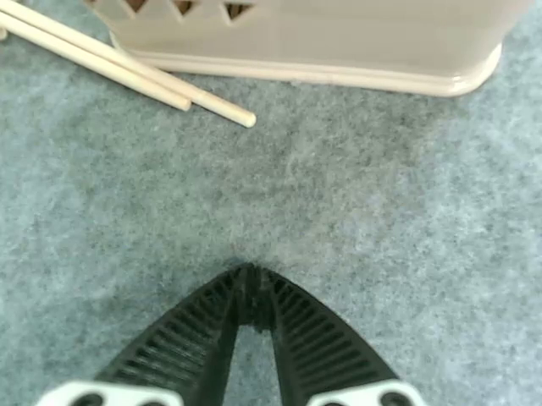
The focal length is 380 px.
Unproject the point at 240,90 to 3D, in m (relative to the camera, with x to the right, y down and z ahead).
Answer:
(-0.011, -0.046, 0.162)

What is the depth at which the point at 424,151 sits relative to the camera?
15.0cm

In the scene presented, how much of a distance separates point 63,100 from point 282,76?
96 millimetres

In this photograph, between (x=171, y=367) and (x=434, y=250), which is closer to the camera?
(x=171, y=367)

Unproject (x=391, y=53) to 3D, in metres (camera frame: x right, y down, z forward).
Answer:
(0.045, -0.053, 0.142)

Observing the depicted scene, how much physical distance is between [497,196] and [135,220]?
140mm

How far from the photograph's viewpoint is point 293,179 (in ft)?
0.503

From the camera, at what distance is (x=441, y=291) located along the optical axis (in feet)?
0.462

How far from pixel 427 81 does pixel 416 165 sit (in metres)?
0.033

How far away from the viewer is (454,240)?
14.3 cm

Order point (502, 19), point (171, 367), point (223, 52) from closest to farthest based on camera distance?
point (171, 367) < point (502, 19) < point (223, 52)

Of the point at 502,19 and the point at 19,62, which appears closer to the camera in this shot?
the point at 502,19

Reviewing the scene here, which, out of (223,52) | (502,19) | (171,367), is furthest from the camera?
(223,52)

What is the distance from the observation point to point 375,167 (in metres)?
0.151

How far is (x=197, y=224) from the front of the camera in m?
0.155

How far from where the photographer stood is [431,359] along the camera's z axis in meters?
0.137

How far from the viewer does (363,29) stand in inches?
5.20

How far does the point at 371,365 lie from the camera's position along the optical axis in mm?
86

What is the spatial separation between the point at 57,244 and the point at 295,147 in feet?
0.346

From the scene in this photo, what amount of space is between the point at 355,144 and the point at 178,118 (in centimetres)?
7.4

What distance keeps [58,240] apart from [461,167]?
163mm

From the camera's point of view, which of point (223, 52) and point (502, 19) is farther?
point (223, 52)

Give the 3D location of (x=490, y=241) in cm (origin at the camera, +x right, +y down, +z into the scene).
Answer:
(8.2, 1.5, 14.2)
